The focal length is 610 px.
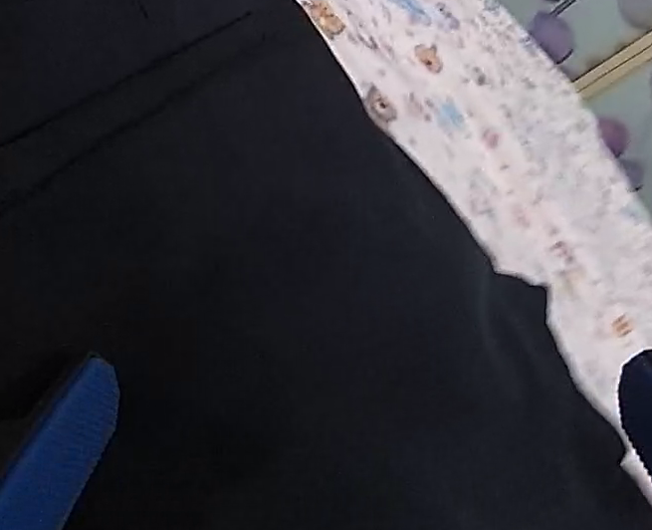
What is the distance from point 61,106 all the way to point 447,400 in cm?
14.5

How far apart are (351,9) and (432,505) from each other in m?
0.334

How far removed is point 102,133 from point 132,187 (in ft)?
0.048

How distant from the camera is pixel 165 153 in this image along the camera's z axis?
0.147 m

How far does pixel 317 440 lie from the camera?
14.7 cm

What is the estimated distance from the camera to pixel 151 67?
0.154 meters

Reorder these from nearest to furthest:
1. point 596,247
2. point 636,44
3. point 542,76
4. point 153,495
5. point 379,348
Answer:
point 153,495 < point 379,348 < point 596,247 < point 542,76 < point 636,44

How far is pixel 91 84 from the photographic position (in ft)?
0.445

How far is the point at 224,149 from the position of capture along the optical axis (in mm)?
165

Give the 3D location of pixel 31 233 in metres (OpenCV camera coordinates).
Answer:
(-0.059, -0.005, 0.113)

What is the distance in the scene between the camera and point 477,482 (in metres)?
0.189

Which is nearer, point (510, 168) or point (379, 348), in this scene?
point (379, 348)

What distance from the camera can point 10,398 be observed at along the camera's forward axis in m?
0.098

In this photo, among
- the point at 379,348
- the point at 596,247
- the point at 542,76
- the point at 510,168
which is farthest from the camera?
the point at 542,76

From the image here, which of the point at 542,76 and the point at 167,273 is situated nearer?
the point at 167,273

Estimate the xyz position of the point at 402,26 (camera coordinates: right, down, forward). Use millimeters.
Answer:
(60, -190, 461)

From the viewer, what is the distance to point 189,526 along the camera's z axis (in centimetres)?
11.7

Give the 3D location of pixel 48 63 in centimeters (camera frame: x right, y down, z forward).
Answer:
(-6.6, -4.5, 12.7)

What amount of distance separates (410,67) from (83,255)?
380mm

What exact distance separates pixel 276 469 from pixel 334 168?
10.7cm

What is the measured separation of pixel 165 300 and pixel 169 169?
34 millimetres

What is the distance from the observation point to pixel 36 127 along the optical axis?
0.395 feet

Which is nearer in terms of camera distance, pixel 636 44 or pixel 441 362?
pixel 441 362
